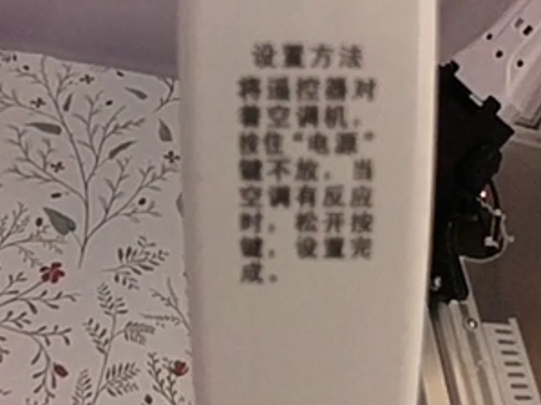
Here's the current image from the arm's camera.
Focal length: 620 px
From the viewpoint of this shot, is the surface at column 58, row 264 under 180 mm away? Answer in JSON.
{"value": false}
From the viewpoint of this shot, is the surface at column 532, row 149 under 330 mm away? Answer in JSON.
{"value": false}
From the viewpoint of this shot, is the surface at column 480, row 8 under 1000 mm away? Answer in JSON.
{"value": true}
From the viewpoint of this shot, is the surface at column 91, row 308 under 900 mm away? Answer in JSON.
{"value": true}
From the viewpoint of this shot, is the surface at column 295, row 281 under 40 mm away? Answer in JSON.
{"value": false}
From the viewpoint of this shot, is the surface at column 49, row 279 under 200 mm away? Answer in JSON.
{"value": false}
